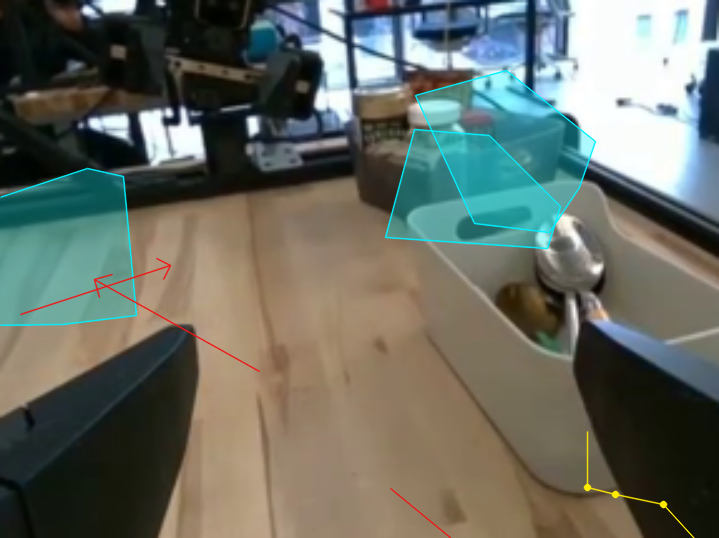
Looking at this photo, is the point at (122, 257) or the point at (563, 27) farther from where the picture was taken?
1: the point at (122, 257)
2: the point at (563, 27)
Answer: 2: the point at (563, 27)
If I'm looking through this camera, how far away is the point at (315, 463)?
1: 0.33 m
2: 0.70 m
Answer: 1: 0.33 m
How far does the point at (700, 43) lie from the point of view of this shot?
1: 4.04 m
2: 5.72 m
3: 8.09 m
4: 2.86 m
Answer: 1: 4.04 m
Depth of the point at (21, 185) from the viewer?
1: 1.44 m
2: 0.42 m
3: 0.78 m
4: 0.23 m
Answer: 3: 0.78 m
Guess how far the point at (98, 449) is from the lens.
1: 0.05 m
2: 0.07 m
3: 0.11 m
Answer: 2: 0.07 m
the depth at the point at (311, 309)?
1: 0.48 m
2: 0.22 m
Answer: 1: 0.48 m
